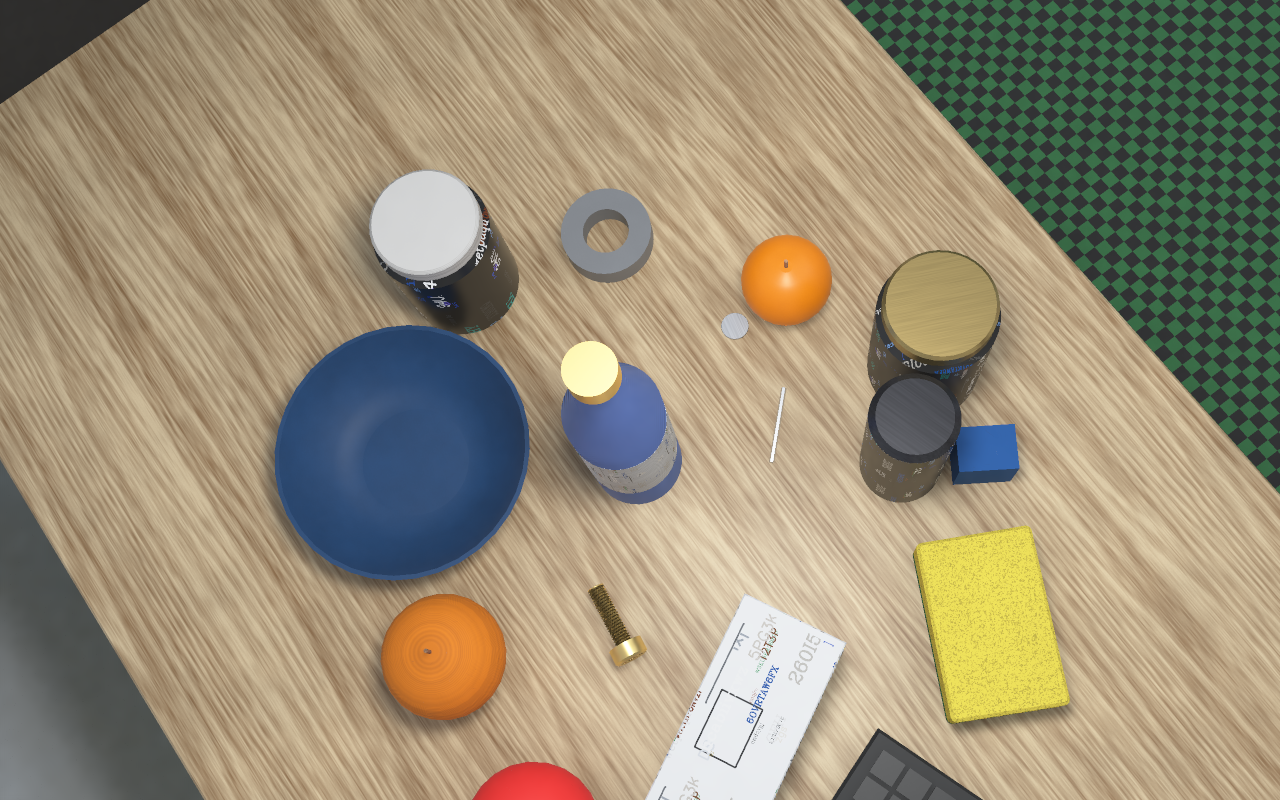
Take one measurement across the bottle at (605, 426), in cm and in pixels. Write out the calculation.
True span ≈ 5.7 cm
Edge pixels: (572, 444), (661, 399)
Span in the image = √((661 - 572)² + (444 - 399)²) = 100 px
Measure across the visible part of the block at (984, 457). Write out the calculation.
True span ≈ 3.6 cm
Edge pixels: (982, 426), (986, 482)
Span in the image = √((986 - 982)² + (482 - 426)²) = 56 px
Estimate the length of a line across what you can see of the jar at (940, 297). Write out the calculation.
True span ≈ 7.3 cm
Edge pixels: (928, 375), (948, 251)
Span in the image = √((948 - 928)² + (375 - 251)²) = 126 px
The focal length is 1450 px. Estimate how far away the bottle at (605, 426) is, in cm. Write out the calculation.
Depth = focal length × true span / span in the image = 1450 × 5.7 / 100 = 82.7 cm
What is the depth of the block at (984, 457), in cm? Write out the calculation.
Depth = focal length × true span / span in the image = 1450 × 3.6 / 56 = 93.2 cm
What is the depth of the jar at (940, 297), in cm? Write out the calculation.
Depth = focal length × true span / span in the image = 1450 × 7.3 / 126 = 84.0 cm
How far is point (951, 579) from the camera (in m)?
0.90
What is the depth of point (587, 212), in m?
1.00
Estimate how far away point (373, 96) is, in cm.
106.4
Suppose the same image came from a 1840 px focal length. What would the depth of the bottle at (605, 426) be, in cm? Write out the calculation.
Depth = focal length × true span / span in the image = 1840 × 5.7 / 100 = 104.9 cm
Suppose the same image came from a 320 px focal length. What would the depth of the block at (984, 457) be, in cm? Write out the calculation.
Depth = focal length × true span / span in the image = 320 × 3.6 / 56 = 20.6 cm
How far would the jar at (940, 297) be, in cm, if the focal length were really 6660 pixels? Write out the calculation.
Depth = focal length × true span / span in the image = 6660 × 7.3 / 126 = 385.9 cm
